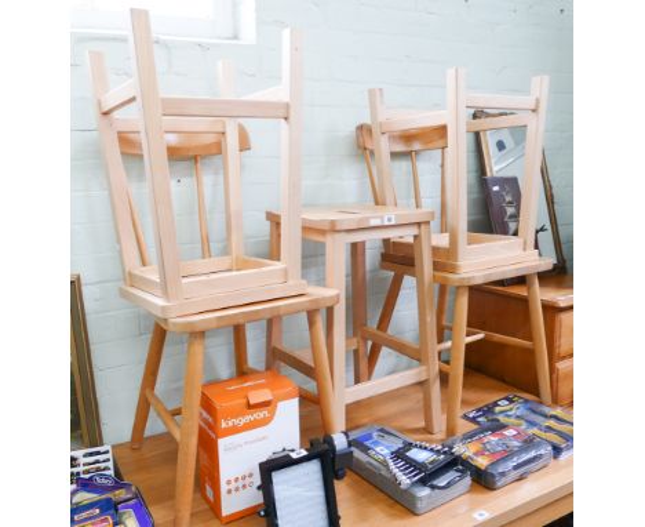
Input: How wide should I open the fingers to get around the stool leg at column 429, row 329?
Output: Approx. 0.03 meters
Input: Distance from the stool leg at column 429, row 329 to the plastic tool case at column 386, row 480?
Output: Approx. 0.39 meters
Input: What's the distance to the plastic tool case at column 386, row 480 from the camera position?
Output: Approx. 1.98 meters
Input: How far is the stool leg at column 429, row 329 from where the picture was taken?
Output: Approx. 2.15 meters
